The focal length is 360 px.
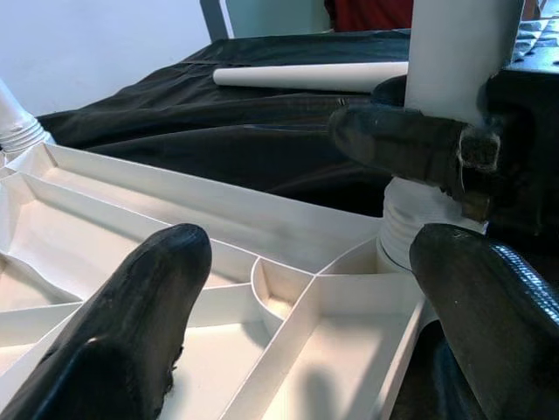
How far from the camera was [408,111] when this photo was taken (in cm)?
12.4

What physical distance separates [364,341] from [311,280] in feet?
0.125

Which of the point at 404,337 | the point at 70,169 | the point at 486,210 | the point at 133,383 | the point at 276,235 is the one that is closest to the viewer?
the point at 133,383

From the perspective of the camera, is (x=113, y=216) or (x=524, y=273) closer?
(x=524, y=273)

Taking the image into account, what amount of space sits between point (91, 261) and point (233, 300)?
133 millimetres

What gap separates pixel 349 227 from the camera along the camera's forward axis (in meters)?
0.207

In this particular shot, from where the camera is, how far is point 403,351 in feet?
0.483

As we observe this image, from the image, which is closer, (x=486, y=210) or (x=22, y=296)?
(x=486, y=210)

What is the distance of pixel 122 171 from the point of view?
1.030ft

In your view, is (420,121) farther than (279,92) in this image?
No

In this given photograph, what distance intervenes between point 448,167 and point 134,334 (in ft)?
0.336

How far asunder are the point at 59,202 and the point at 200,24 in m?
0.654

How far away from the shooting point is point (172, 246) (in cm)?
8.1

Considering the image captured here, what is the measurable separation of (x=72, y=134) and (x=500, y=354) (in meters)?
0.432

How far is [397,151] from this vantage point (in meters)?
0.124

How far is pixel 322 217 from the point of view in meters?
0.216

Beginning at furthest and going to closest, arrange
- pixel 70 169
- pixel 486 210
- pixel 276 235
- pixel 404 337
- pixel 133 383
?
pixel 70 169, pixel 276 235, pixel 404 337, pixel 486 210, pixel 133 383

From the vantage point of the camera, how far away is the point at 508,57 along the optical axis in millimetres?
111

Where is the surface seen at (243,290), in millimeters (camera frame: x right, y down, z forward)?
(-21, 42, 188)

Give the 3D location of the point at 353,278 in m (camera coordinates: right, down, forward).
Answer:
(0.035, 0.033, 0.174)

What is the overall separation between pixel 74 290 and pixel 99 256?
31 millimetres

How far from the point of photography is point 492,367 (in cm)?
7.0

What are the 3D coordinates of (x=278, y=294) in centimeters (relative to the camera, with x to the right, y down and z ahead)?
(-0.3, 4.6, 19.8)
